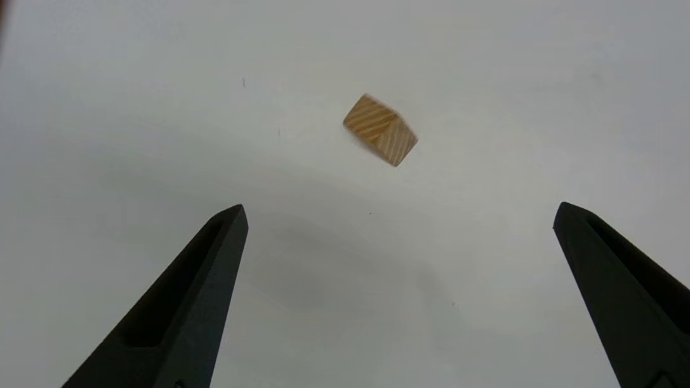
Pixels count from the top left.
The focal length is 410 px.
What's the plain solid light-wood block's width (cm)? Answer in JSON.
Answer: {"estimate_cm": 2.8}
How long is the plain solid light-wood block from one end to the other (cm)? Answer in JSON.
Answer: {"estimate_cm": 4.8}
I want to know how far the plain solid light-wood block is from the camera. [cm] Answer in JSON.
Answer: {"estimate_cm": 27.2}
